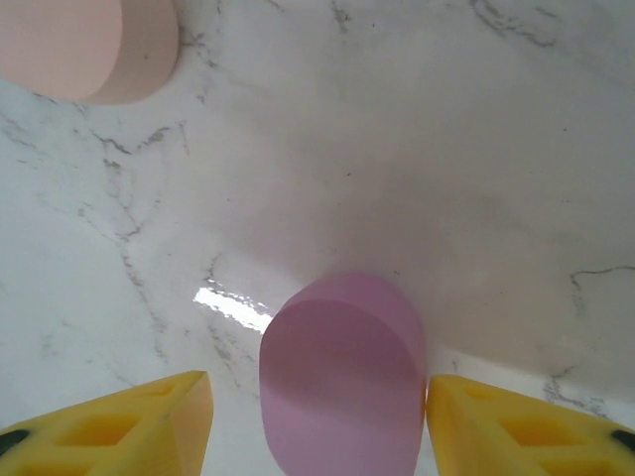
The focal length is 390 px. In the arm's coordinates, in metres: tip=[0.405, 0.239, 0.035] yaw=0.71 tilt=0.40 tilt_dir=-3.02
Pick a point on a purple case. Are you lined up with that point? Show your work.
Purple case: pixel (341, 387)
Where the gripper would land: (319, 389)
Offset right in the image: about 0.005 m
Offset up in the image: about 0.003 m
Image right, in the arm's axes = (cos(yaw), sin(yaw)) = (cos(0.71), sin(0.71)) = (0.758, 0.652)
Image up, in the arm's axes = (-sin(yaw), cos(yaw)) = (-0.652, 0.758)
Move = offset right * image right + offset up * image up = 0.005 * (0.758, 0.652) + 0.003 * (-0.652, 0.758) = (0.002, 0.006) m
Target = tip + move = (0.405, 0.239) + (0.002, 0.006) = (0.407, 0.245) m
Distance to move = sqrt(0.002^2 + 0.006^2) = 0.006 m
Lined up (within 0.02 m)? 0.006 < 0.02, so yes
